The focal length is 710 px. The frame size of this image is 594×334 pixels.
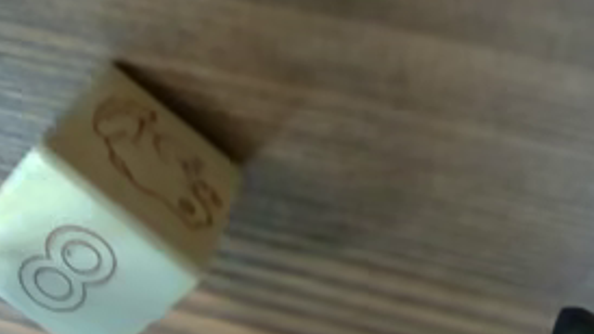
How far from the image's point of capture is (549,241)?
0.13 m

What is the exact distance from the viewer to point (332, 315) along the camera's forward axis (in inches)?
5.63

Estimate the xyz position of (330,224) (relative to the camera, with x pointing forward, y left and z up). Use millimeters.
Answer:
(131, -6, -10)

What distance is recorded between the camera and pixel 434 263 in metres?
0.13

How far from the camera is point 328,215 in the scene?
0.13 m

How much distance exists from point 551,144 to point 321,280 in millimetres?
49

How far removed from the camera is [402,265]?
0.13m

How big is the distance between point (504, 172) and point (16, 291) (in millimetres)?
81

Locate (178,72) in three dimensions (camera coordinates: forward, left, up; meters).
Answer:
(0.118, 0.020, 0.016)

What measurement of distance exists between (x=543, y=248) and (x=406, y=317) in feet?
0.10

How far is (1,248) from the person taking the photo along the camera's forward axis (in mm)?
105

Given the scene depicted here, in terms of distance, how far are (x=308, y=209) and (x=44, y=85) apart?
0.05 metres

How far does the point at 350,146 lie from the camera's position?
12.1 cm

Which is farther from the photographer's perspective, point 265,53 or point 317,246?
point 317,246

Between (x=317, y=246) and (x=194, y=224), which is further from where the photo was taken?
(x=317, y=246)

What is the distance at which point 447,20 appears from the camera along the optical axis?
0.11 metres

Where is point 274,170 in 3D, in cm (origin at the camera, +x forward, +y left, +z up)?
(12.6, 0.4, 0.0)

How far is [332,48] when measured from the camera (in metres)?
0.11

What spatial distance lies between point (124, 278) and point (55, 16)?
4.6cm

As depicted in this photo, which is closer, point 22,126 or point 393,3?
point 393,3

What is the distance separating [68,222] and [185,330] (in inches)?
2.28
